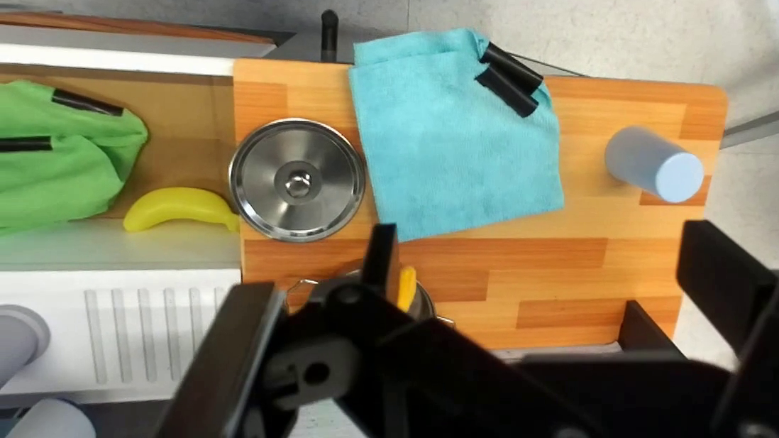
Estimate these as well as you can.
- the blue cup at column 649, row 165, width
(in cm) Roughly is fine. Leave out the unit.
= 4
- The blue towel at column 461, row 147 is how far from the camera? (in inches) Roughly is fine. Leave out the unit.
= 17
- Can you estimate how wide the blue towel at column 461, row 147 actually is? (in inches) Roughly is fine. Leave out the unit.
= 6
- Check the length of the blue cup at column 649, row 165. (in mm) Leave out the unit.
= 81
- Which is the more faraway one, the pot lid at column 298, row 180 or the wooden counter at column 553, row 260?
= wooden counter
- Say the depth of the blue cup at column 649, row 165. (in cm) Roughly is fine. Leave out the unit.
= 40
